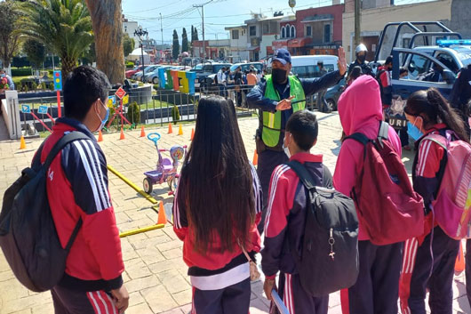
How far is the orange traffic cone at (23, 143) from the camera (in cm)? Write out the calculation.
Opposite edges: (23, 135), (21, 149)
Real size ≈ 35.6 cm
Apparent size = √((23 − 21)² + (149 − 135)²) = 14 px
Focal length ≈ 440 px
Depth = focal length × real size / apparent size = 440 × 35.6 / 14 = 1118.9 cm
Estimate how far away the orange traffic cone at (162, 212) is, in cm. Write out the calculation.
Opposite edges: (162, 201), (160, 224)
Real size ≈ 30.9 cm
Apparent size = √((162 − 160)² + (224 − 201)²) = 23 px
Depth = focal length × real size / apparent size = 440 × 30.9 / 23 = 591.1 cm
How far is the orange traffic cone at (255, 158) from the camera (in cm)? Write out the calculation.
Opposite edges: (255, 149), (254, 166)
Real size ≈ 33.5 cm
Apparent size = √((255 − 254)² + (166 − 149)²) = 17 px
Depth = focal length × real size / apparent size = 440 × 33.5 / 17 = 867.1 cm
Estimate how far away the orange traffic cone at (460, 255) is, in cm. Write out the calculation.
Opposite edges: (461, 241), (458, 273)
Real size ≈ 32.7 cm
Apparent size = √((461 − 458)² + (273 − 241)²) = 32 px
Depth = focal length × real size / apparent size = 440 × 32.7 / 32 = 449.6 cm
